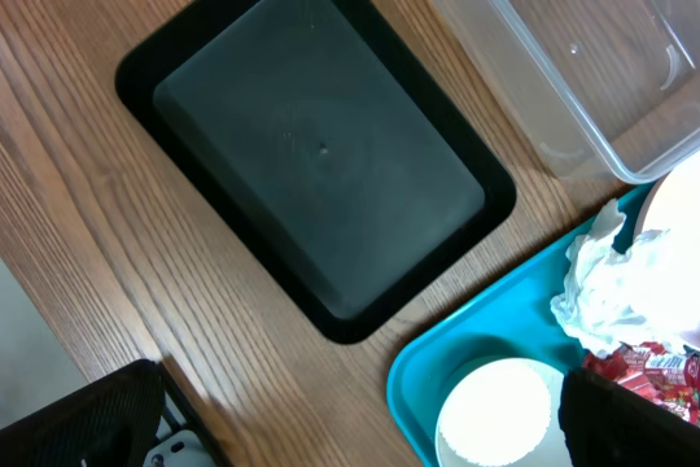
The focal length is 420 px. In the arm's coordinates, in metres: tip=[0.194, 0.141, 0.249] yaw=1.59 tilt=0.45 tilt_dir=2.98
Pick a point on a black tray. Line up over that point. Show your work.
Black tray: pixel (453, 129)
Spot straight below the gripper: (336, 269)
Error right in the picture ≈ 0.096 m
Error up in the picture ≈ 0.119 m
Picture right, in the arm's axes = (cos(yaw), sin(yaw)) = (cos(1.59), sin(1.59)) = (-0.019, 1.000)
Picture up, in the arm's axes = (-sin(yaw), cos(yaw)) = (-1.000, -0.019)
Move = error right × picture right + error up × picture up = 0.096 × (-0.019, 1.000) + 0.119 × (-1.000, -0.019) = (-0.121, 0.094) m
New position = tip + move = (0.194, 0.141) + (-0.121, 0.094) = (0.073, 0.235) m
Length of the move = √((-0.121)² + 0.094²) = 0.153 m
Lined up before the move (within 0.02 m)? 0.153 ≥ 0.02, so no
